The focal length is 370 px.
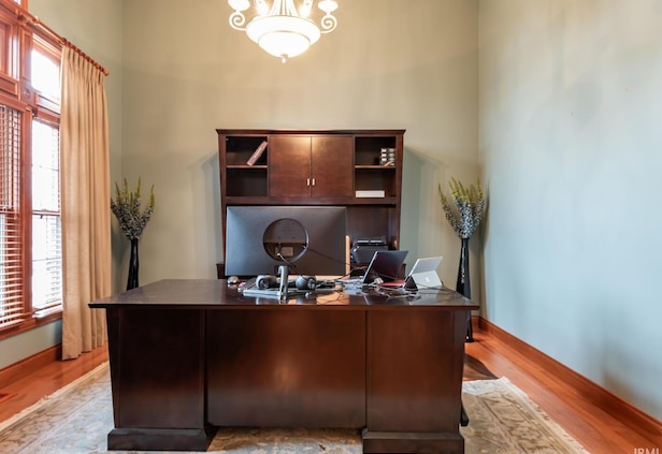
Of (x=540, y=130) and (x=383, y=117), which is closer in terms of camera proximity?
(x=540, y=130)

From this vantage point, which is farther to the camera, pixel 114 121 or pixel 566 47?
pixel 114 121

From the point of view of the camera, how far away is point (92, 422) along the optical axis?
2057 millimetres

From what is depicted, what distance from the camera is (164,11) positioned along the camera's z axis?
4224 mm

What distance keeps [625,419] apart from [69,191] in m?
4.18

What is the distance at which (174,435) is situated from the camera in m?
1.80

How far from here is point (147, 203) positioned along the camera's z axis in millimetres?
4187

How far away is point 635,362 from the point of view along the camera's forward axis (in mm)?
2086

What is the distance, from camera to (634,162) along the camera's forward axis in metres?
2.08

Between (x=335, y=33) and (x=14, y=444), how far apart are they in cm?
436

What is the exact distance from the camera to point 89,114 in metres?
3.37

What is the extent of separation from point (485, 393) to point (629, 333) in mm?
911

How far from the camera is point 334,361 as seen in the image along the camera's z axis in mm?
1834

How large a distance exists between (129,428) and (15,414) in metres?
0.90

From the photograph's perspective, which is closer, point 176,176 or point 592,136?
point 592,136

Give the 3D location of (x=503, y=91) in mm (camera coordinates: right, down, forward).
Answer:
(1693, -1330, 3702)

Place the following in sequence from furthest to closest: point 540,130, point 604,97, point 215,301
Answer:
point 540,130 > point 604,97 > point 215,301

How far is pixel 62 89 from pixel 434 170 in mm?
3637

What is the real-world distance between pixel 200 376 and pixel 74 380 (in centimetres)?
153

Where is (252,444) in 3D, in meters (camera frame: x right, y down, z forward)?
(-0.39, 1.09, 1.86)

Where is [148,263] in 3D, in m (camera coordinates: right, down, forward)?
(-2.06, 0.41, 4.21)

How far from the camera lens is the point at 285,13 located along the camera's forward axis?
2499 millimetres

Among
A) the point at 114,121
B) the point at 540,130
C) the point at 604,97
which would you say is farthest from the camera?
the point at 114,121
